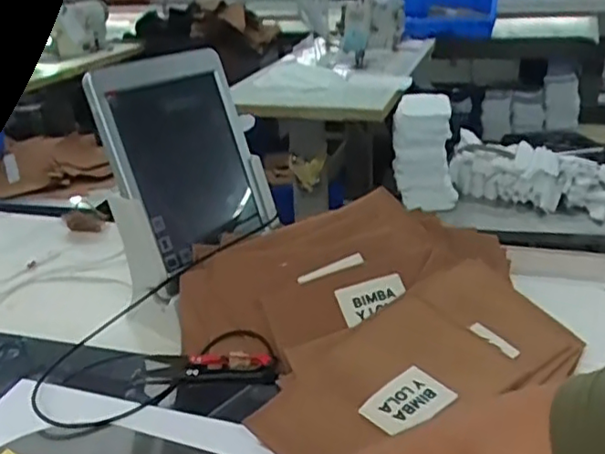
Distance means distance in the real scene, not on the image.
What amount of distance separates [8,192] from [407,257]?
1831 millimetres

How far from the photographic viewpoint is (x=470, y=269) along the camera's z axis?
0.550 m

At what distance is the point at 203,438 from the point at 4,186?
1846 millimetres

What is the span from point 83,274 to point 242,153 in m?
0.232

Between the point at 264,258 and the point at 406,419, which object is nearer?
the point at 406,419

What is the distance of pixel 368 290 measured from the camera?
52.9cm

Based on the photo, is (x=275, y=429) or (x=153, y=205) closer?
(x=275, y=429)

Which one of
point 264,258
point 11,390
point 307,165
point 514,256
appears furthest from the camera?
point 307,165

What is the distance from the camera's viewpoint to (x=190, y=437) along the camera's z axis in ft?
1.435

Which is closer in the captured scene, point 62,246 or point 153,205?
point 153,205

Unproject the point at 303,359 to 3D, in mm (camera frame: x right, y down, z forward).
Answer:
(1, 100, 480)

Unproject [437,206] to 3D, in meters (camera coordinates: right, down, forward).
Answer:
(0.375, -0.056, 1.755)

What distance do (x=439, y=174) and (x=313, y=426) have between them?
1400mm

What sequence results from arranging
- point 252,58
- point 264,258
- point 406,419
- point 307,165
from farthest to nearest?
point 252,58
point 307,165
point 264,258
point 406,419

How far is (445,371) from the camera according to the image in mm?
455

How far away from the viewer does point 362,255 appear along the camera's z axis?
549 millimetres

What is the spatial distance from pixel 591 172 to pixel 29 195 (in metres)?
1.710

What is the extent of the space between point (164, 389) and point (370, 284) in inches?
7.32

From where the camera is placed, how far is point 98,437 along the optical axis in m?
0.444

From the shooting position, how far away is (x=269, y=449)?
1.387 ft

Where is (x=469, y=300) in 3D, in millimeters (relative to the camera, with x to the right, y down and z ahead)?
(139, 61, 526)

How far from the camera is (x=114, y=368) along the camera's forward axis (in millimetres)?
517

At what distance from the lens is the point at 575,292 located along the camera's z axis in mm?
653
